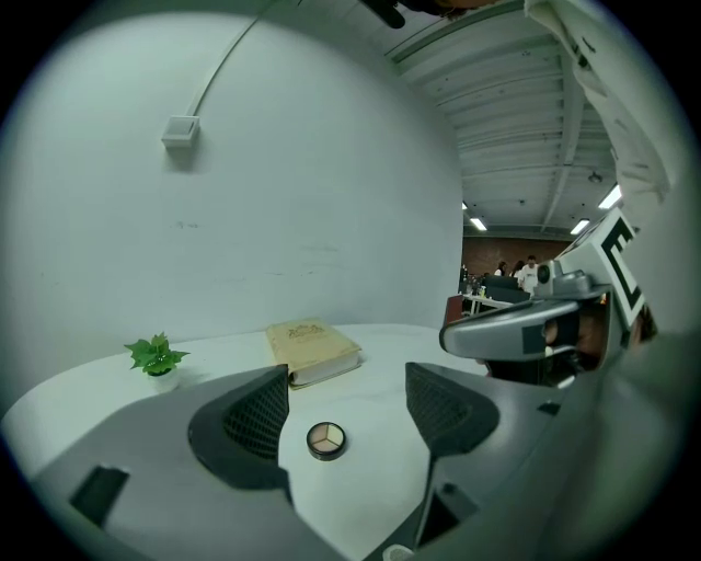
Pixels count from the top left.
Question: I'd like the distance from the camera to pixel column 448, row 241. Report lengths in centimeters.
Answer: From the viewpoint of this photo, pixel column 448, row 241 is 122.2 cm away.

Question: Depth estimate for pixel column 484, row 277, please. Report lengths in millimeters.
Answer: Relative to the camera, pixel column 484, row 277 sits at a depth of 2548 mm.

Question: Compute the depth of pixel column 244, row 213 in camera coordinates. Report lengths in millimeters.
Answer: Measured from the camera, pixel column 244, row 213 is 416 mm away.

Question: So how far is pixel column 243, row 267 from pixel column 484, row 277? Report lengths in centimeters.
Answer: Taking depth into account, pixel column 243, row 267 and pixel column 484, row 277 are 350.5 cm apart.

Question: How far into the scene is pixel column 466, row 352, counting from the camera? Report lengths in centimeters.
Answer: Pixel column 466, row 352 appears at a camera distance of 10.6 cm.

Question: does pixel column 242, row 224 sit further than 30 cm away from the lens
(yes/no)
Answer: Yes.

